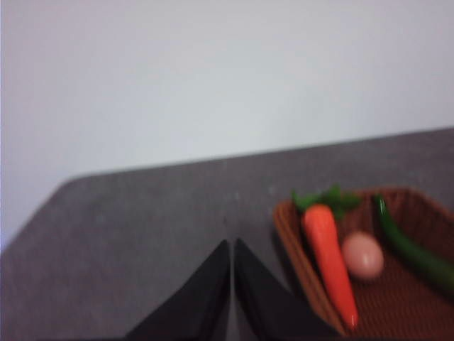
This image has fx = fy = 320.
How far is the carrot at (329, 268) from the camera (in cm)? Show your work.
Real size ≈ 12.8 cm
Edge pixels: (313, 205), (342, 318)
Size in the image = √((342 − 313)² + (318 − 205)²) = 117 px
Depth = focal length × real size ÷ size in the image = 320 × 12.8 ÷ 117 = 35.0 cm
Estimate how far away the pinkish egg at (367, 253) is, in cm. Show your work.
Real size ≈ 4.2 cm
Edge pixels: (345, 264), (380, 247)
Size in the image = √((380 − 345)² + (264 − 247)²) = 39 px
Depth = focal length × real size ÷ size in the image = 320 × 4.2 ÷ 39 = 34.5 cm
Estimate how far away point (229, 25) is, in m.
0.659
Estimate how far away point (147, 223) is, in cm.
53.0
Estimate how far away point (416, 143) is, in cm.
73.8
